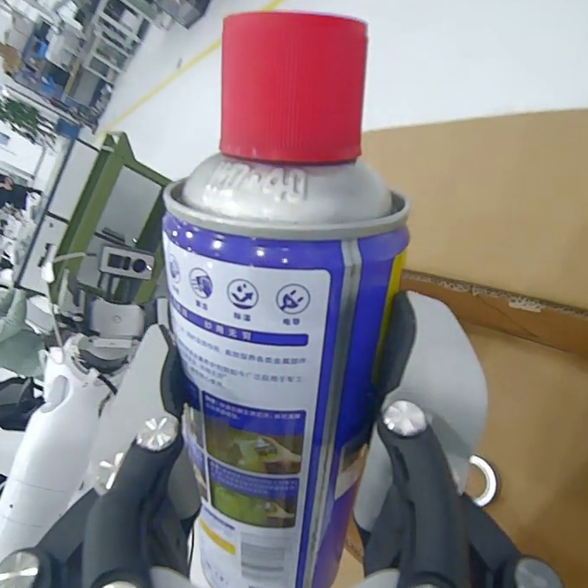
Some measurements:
the spray can seen at (287, 239) depth (from camera): 3 in
the red cap seen at (294, 72) depth estimate: 3 in
